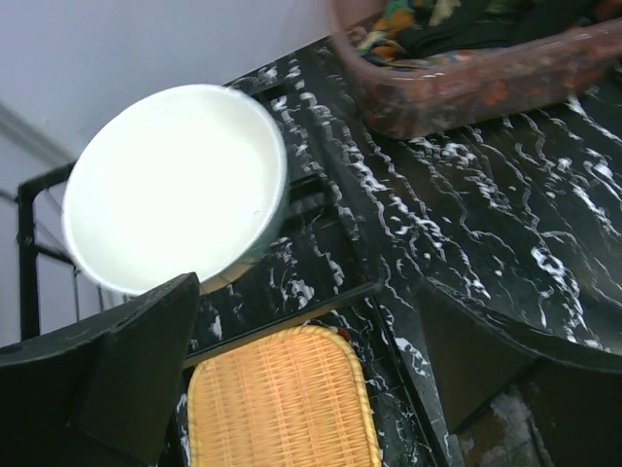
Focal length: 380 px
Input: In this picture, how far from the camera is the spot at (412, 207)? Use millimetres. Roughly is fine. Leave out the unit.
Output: 536
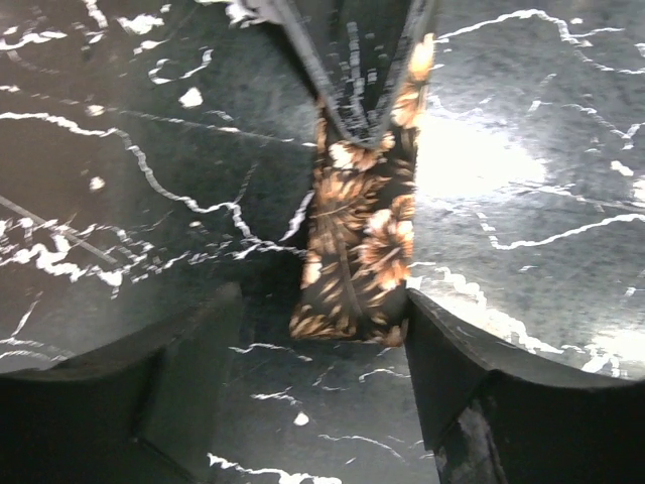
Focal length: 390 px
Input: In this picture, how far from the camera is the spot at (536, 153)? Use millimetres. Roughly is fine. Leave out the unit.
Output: 149
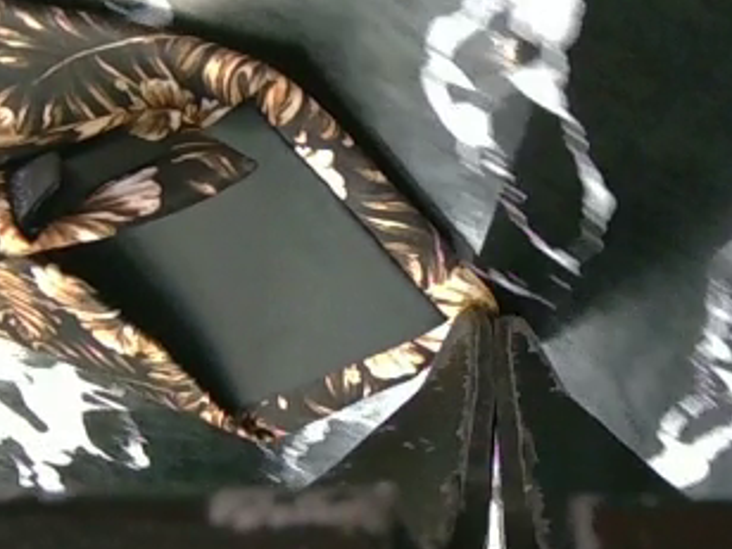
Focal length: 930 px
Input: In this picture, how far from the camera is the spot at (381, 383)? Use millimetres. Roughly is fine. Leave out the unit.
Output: 163
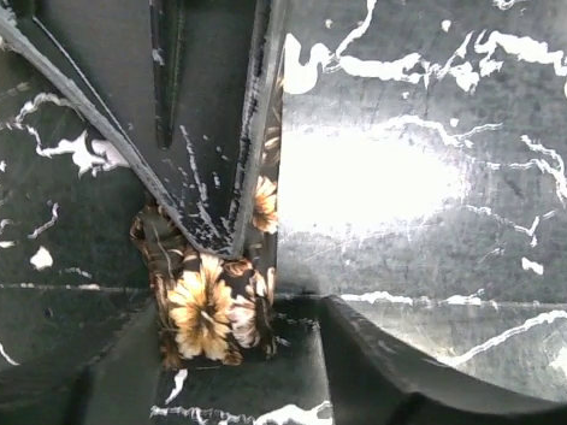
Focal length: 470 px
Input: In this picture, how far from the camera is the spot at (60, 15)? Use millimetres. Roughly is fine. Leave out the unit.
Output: 103
